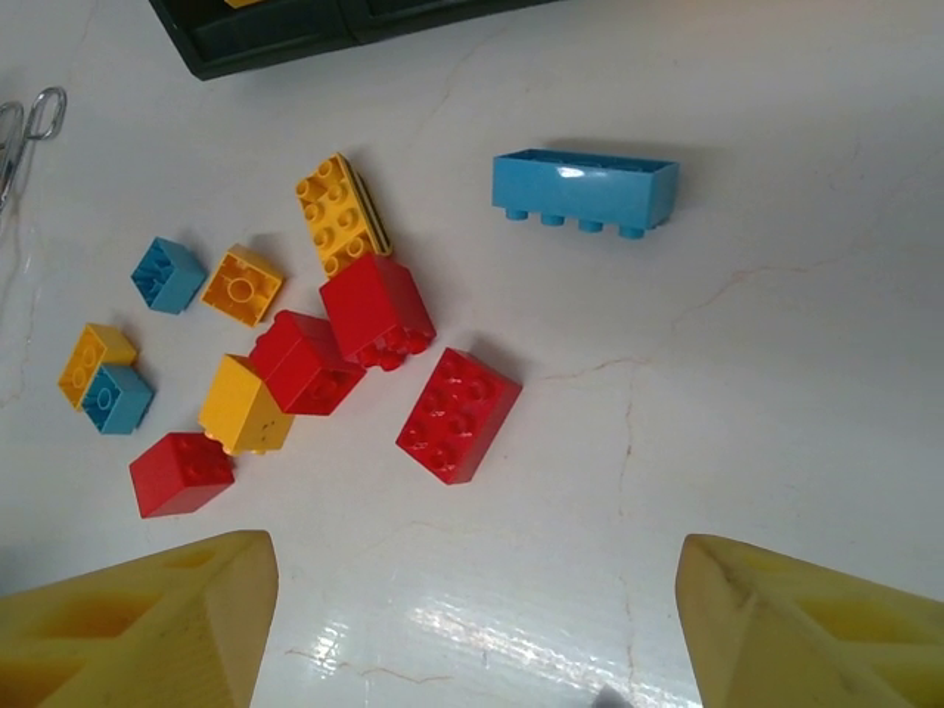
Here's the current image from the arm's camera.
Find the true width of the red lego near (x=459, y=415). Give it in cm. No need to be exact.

~3 cm

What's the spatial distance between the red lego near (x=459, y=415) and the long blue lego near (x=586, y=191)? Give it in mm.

~98 mm

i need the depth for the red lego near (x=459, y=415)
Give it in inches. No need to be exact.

~9 in

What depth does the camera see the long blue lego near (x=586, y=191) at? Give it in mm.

~207 mm

